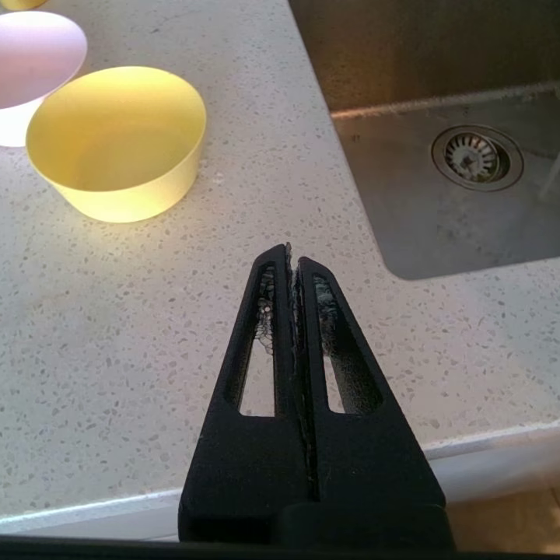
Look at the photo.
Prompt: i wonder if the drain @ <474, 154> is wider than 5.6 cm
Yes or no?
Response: Yes.

